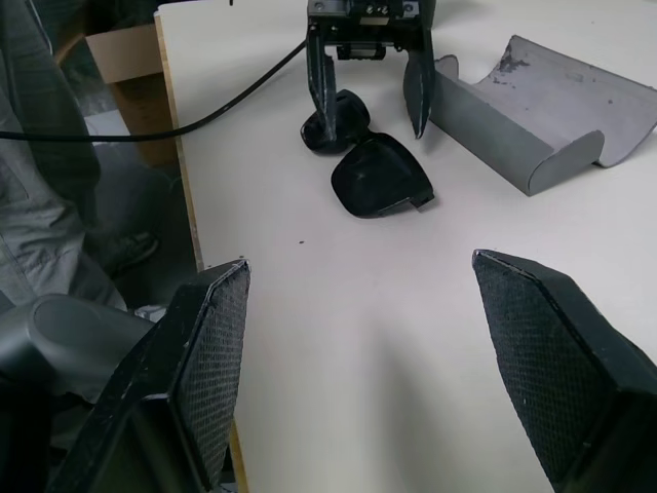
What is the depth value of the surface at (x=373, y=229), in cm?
Its depth is about 24.6 centimeters.
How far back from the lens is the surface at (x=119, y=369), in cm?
Depth: 6.1 centimeters.
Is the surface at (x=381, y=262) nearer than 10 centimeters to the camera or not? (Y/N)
N
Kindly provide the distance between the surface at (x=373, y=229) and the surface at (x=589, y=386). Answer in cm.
Around 18.8 centimeters.
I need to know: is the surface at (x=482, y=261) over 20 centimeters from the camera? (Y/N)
N
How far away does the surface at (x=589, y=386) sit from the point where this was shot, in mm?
Looks like 60 millimeters.
